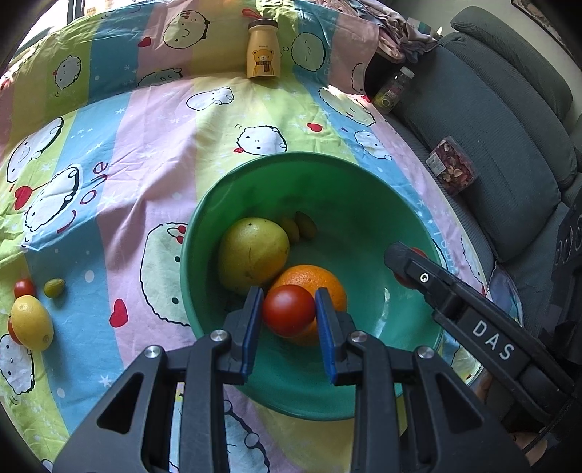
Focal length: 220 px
How far does point (392, 226) lie from the point of view of this shot?
1: 4.9 centimeters
2: 21.0 centimeters
3: 12.9 centimeters
4: 7.9 centimeters
-> 2: 21.0 centimeters
What distance is point (389, 341) from the camera at?
1: 17.6 centimeters
2: 12.1 centimeters
-> 1: 17.6 centimeters
Depth reading at point (239, 171)?
1: 15.7 centimeters
2: 9.3 centimeters
-> 1: 15.7 centimeters
